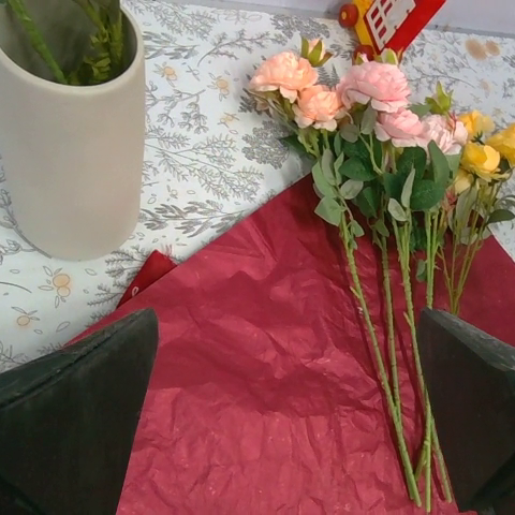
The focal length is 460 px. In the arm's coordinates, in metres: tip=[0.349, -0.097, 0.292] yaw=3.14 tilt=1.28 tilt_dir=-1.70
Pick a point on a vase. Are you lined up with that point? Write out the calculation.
Vase: pixel (69, 128)
Spot straight below the gripper: (170, 396)
Offset right in the picture ≈ -0.086 m
Offset up in the picture ≈ 0.112 m
Picture right, in the arm's axes = (cos(yaw), sin(yaw)) = (cos(3.14), sin(3.14)) = (-1.000, 0.002)
Picture up, in the arm's axes = (-sin(yaw), cos(yaw)) = (-0.002, -1.000)
Move = offset right × picture right + offset up × picture up = -0.086 × (-1.000, 0.002) + 0.112 × (-0.002, -1.000) = (0.086, -0.112) m
Target = tip + move = (0.349, -0.097) + (0.086, -0.112) = (0.435, -0.209) m
Length of the move = √(0.086² + (-0.112)²) = 0.141 m
Lined up (within 0.02 m)? 0.141 ≥ 0.02, so no
